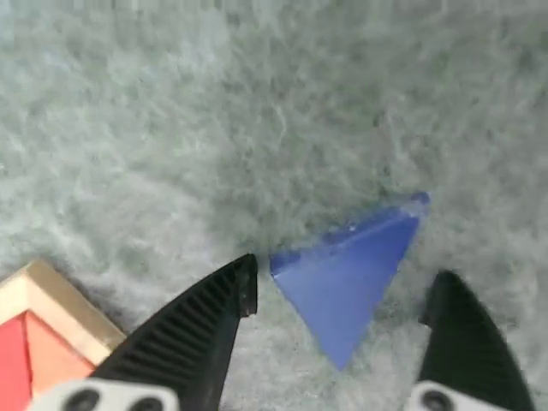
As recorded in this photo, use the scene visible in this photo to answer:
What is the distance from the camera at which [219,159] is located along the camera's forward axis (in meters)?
0.108

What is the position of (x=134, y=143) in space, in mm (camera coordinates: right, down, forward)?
(-37, -16, 106)

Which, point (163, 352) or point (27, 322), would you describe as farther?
point (27, 322)

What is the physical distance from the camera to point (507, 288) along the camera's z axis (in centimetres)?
12.5

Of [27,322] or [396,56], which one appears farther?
[27,322]

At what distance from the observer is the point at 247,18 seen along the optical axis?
0.091 m

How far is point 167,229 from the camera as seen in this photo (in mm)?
119

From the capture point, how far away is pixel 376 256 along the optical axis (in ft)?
0.375

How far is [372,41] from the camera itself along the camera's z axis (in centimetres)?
9.3

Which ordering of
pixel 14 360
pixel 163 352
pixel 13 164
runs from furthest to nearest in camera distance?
pixel 14 360
pixel 13 164
pixel 163 352

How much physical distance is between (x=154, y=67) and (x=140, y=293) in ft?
0.244

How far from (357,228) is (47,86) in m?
0.092

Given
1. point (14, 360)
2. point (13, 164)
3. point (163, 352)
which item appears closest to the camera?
point (163, 352)

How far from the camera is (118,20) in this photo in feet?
0.303

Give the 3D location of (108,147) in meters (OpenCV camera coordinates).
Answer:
(-0.045, -0.015, 0.107)

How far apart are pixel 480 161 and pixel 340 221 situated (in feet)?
0.134

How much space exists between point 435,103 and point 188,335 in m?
0.084

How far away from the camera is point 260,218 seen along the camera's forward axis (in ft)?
0.381

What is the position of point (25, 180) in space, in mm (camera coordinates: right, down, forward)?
(-71, -6, 113)

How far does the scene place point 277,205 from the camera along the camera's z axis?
4.48 inches

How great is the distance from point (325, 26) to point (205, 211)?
59 millimetres

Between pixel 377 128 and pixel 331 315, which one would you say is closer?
pixel 377 128

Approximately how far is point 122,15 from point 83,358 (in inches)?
4.32
